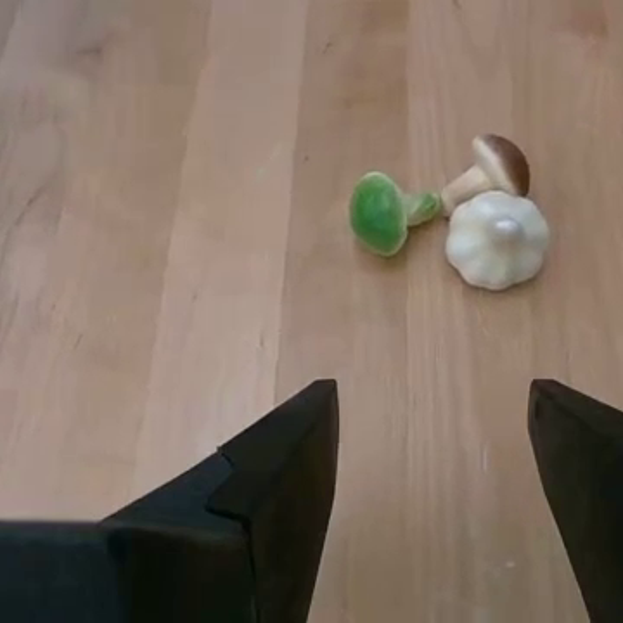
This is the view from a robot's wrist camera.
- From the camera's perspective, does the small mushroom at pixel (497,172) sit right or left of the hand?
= right
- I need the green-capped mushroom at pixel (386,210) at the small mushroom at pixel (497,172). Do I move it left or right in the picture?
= right
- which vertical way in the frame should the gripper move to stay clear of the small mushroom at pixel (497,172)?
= down
